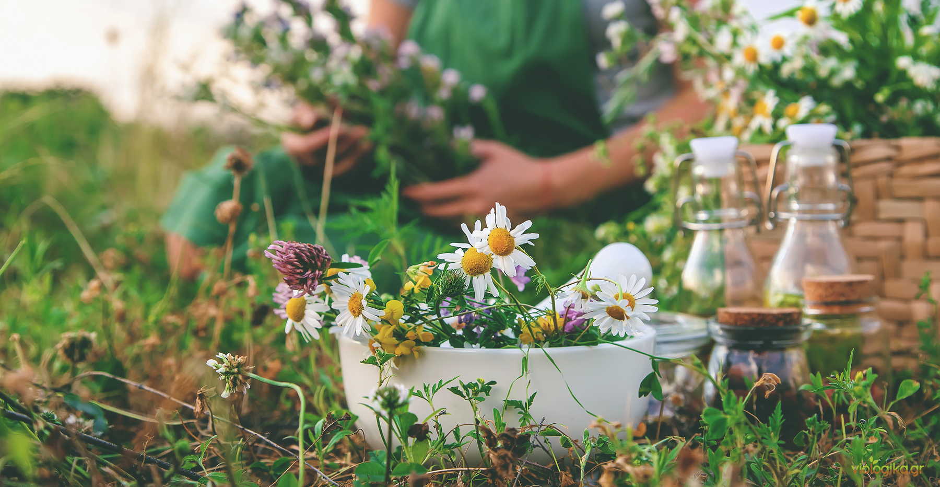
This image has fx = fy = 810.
Query: Distance of the cork-stoppered jar @ 761,357 from camera < 20 cm?
Result: no
Query: please estimate depth for the cork stopper @ 759,316
[centimetres]
Result: around 48.9 cm
Query: i need the depth for point 814,258
[centimetres]
Result: around 57.3 cm
Query: Which is the far one, the glass bottle with swing top @ 808,211 or the white chamomile flower @ 472,264?
Result: the glass bottle with swing top
